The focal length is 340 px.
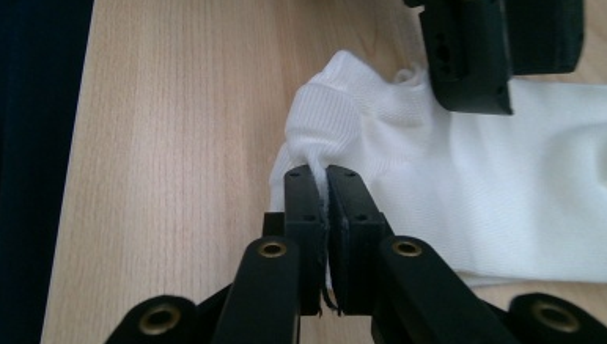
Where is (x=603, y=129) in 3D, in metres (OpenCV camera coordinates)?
(0.110, -0.016, 0.129)

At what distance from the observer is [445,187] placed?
4.46 inches

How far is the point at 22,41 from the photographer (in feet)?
0.529

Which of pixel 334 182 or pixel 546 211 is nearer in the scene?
pixel 334 182

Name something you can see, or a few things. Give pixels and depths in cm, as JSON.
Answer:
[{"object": "sock", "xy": [478, 186], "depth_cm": 11.6}]

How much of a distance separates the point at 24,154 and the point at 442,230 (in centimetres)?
17.0

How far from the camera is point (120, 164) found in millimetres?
128

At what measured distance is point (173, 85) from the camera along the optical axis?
5.66 inches

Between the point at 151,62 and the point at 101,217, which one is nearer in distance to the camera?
the point at 101,217

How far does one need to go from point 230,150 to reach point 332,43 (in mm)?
73

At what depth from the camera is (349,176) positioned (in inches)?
3.61

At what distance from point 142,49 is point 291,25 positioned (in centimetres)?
7.0

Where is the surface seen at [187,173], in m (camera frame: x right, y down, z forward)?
(-0.044, 0.001, 0.129)

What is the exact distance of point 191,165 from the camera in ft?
0.427

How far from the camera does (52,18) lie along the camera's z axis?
0.546ft

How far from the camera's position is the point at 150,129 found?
134 mm

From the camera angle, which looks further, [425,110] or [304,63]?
[304,63]

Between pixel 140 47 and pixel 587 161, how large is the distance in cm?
18.1
